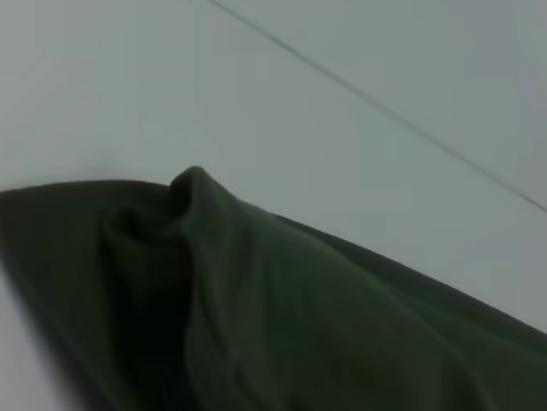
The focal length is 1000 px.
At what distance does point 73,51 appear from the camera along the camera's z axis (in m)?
0.272

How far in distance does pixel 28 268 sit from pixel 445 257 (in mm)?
183

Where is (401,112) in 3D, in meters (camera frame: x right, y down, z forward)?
(0.051, -0.037, 0.401)

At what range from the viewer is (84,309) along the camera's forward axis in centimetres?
22.3

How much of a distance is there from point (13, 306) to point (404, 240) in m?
0.168

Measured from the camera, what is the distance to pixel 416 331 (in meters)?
0.307

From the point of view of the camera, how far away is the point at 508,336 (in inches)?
14.19

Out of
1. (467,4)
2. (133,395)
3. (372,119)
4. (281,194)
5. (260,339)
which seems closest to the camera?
(133,395)

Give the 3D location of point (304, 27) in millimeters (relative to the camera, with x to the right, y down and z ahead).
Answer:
(12, -68, 382)

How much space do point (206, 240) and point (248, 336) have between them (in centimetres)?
2.6

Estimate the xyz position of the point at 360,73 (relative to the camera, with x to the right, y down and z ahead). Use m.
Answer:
(0.034, -0.052, 0.395)

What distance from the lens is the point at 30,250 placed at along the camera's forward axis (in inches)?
8.71

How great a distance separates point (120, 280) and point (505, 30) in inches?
14.48

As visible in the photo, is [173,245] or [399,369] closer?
[173,245]

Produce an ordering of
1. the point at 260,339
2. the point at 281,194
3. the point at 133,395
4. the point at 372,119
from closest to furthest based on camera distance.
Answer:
the point at 133,395 → the point at 260,339 → the point at 281,194 → the point at 372,119

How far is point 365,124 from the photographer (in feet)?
1.227

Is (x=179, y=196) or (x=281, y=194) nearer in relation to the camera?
(x=179, y=196)

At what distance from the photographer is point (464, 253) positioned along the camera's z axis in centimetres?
37.2

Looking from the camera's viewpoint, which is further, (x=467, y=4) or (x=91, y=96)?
(x=467, y=4)

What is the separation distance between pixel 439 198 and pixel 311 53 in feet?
0.237

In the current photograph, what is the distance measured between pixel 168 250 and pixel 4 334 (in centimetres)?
5.3

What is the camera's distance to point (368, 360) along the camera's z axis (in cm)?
28.6

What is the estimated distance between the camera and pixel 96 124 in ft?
0.862
